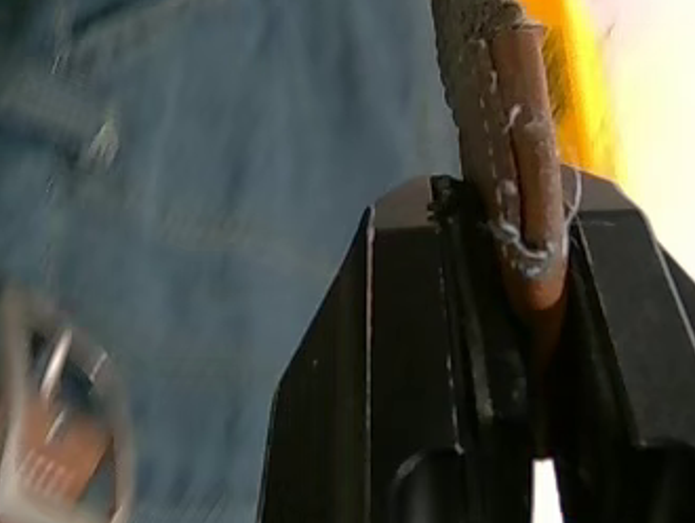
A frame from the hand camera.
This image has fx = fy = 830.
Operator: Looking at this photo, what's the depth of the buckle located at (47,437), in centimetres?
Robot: 16.9 cm
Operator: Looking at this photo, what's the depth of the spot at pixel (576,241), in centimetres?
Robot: 6.9 cm
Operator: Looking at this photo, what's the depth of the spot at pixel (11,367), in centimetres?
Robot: 16.8 cm
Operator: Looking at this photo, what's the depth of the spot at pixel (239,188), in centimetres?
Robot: 25.7 cm
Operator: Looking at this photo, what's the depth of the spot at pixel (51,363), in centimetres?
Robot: 17.9 cm
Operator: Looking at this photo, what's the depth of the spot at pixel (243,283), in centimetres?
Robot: 25.6 cm
